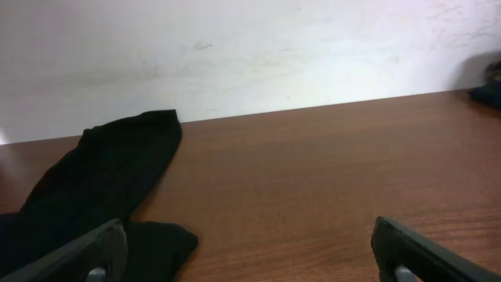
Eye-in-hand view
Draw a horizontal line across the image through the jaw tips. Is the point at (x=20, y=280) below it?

Yes.

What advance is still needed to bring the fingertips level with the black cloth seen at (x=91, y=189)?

25.4cm.

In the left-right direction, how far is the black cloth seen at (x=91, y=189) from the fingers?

25.4cm to the left.

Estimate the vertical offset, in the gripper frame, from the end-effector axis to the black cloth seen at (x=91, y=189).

17.2cm down.

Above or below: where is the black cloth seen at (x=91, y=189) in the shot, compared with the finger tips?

Above.

